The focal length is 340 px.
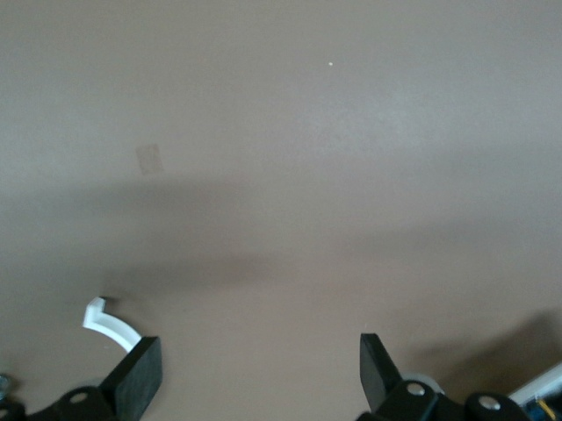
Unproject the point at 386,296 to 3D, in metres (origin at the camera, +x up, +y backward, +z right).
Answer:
(-0.099, -0.412, 0.125)

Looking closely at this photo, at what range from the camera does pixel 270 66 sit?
1.161ft

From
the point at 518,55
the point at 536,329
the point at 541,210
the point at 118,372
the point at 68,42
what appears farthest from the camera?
the point at 536,329

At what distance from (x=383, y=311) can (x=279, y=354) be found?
5.40 inches

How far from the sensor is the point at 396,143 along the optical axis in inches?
14.94

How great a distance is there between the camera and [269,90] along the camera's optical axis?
0.358m

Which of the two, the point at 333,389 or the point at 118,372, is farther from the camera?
the point at 333,389

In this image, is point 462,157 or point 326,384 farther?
point 326,384

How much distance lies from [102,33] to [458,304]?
502mm

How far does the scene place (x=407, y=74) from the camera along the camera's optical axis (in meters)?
0.367

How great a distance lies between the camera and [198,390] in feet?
1.359

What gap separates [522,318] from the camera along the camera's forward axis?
432mm

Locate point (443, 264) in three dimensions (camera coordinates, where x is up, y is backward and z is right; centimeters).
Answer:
(-6.1, -41.0, 19.4)

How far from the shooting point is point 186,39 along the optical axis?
0.342 m

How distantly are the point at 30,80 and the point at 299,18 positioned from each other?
0.278m

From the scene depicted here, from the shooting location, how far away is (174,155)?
363 millimetres

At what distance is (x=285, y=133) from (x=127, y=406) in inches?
11.77

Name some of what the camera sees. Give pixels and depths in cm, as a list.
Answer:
- curved white strip (109, 323): 37.5 cm
